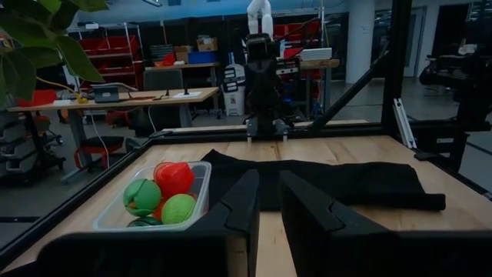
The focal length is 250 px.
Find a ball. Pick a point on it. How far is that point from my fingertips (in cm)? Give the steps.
Where the fingertips would meet: at (270, 184), depth ≈ 11.0 cm
Ball: at (142, 191), depth ≈ 33.3 cm
Forward = object depth - fingertip depth = 33.3 - 11.0 = 22.3 cm
Right of the fingertips ≈ -15.2 cm
Down from the fingertips ≈ 4.9 cm
Distance = sqrt(forward^2 + right^2 + down^2) = sqrt(22.3^2 + (-15.2)^2 + 4.9^2) = 27.4 cm
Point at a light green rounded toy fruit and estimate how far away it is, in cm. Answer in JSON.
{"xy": [178, 208], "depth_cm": 31.6}
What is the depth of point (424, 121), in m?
0.74
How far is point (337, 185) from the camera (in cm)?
46.3
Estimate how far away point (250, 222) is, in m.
0.06
